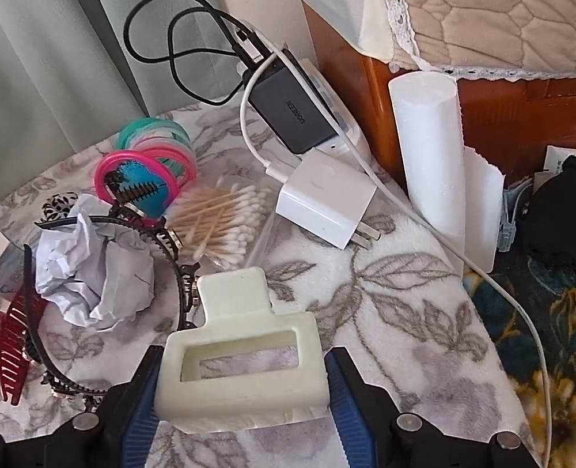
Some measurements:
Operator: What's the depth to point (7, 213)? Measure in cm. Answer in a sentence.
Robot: It's about 38.9cm away.
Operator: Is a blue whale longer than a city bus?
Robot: Yes, an adult blue whale is usually longer than a city bus.
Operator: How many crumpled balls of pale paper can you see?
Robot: There is one crumpled ball of pale paper.
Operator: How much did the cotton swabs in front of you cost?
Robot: I can't tell the price of the cotton swabs from the photo.
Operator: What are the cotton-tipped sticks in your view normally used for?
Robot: Cleaning or applying makeup
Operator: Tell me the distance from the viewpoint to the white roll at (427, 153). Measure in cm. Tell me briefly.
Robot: 18.3cm.
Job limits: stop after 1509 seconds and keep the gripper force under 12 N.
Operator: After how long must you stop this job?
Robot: 1509 seconds
